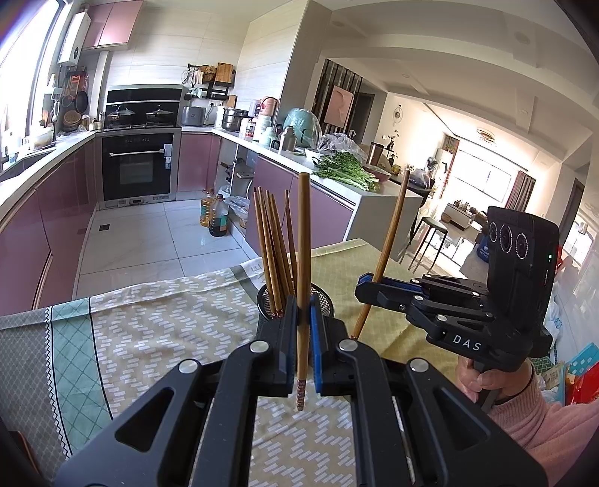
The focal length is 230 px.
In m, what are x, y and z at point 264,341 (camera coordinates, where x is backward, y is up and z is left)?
(-0.081, -0.038, 0.014)

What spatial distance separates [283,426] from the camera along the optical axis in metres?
0.202

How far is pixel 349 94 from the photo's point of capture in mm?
3381

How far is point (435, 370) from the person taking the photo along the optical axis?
6.1 centimetres

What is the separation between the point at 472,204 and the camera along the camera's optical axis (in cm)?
477.9

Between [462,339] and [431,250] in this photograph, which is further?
[431,250]

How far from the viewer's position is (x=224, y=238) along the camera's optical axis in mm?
1854

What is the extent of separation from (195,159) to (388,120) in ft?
12.999

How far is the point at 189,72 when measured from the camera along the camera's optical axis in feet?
6.180

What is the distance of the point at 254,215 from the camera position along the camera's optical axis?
1565mm

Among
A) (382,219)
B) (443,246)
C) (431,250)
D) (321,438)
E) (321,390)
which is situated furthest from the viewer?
(443,246)

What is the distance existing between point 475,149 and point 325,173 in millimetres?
6425

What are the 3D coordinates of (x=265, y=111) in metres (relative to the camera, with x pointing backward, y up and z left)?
(-1.655, 1.062, 0.294)

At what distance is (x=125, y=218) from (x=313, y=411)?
2253mm

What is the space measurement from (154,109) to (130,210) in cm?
108.1

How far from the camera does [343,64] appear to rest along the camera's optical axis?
2954 millimetres

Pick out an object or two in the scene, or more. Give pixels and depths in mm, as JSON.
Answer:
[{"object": "oven", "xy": [137, 165], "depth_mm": 1737}]

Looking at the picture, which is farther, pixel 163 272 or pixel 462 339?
pixel 163 272
